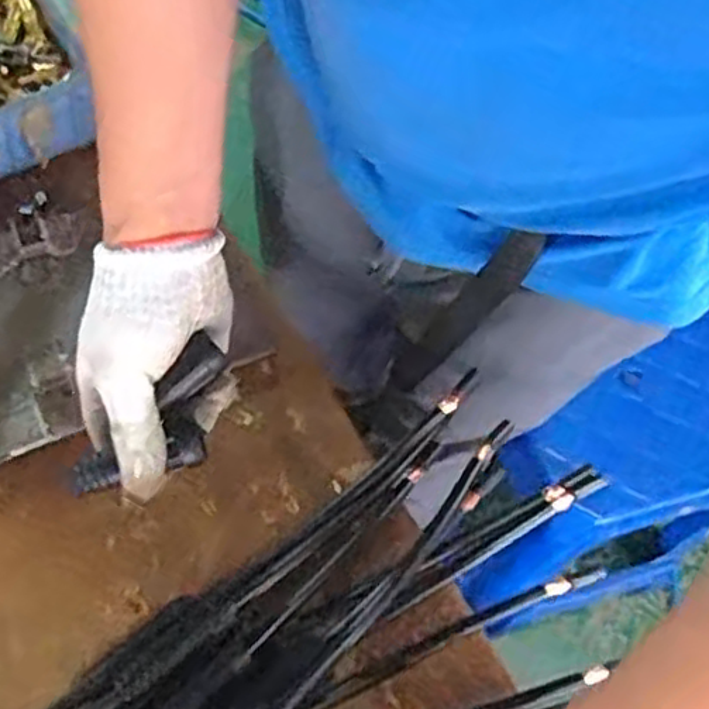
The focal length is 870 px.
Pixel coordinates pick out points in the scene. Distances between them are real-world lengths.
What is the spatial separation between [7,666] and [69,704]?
0.158ft

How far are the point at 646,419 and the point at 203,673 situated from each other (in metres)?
0.684

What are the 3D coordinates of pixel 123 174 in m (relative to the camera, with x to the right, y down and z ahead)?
(-0.121, -0.093, 0.432)

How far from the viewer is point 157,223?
444 mm

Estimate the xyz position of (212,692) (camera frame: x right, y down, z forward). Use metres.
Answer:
(-0.084, 0.192, 0.500)

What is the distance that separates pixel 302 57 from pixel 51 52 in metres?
0.283

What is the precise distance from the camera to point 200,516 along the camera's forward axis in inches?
23.22

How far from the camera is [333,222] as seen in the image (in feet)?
2.343

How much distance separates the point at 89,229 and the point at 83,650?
1.009ft

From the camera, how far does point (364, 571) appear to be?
57.6 centimetres

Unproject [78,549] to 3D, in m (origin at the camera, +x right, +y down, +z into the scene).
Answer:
(-0.188, 0.130, 0.573)

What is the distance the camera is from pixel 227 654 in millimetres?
511

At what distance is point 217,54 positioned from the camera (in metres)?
0.440

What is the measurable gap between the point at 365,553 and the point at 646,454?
546 mm

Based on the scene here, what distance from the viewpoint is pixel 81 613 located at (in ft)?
1.812

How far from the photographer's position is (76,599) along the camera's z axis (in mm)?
556

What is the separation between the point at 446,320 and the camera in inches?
23.31
